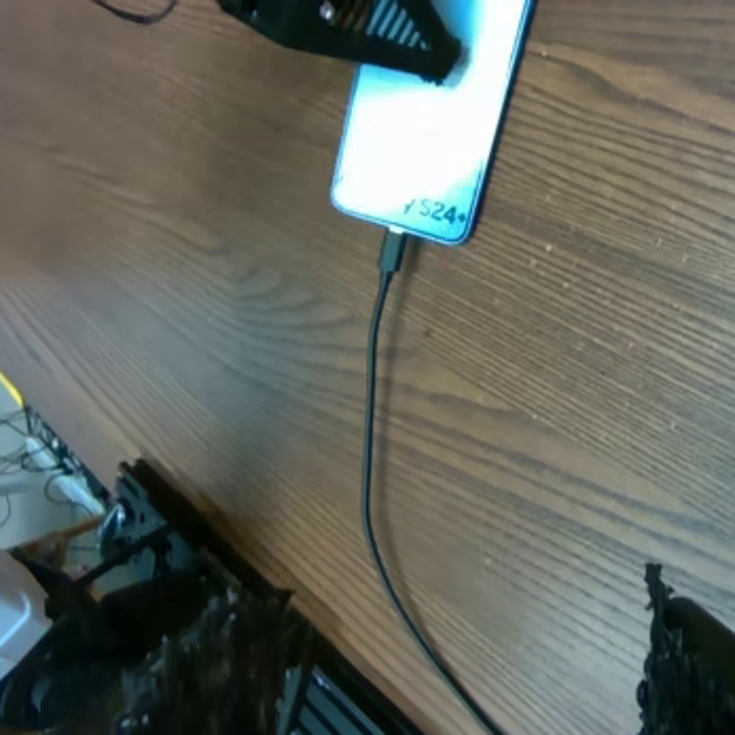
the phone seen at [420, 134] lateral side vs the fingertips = left
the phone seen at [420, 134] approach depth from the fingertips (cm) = 29.8
